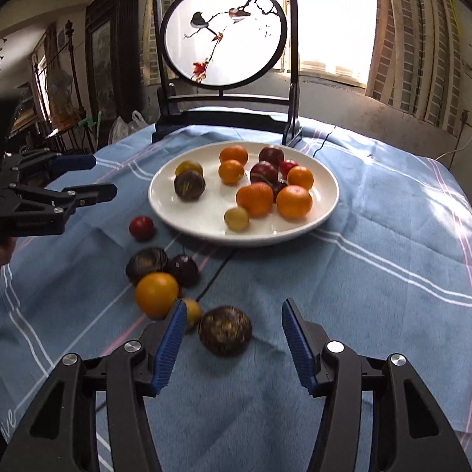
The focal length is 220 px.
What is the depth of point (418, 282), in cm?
19.2
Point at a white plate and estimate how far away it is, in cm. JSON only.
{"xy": [321, 214], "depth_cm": 23.4}
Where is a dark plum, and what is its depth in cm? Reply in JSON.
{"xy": [183, 271], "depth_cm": 20.0}
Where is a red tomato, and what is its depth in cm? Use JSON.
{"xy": [141, 228], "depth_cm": 24.7}
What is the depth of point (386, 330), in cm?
16.2
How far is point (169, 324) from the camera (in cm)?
9.4
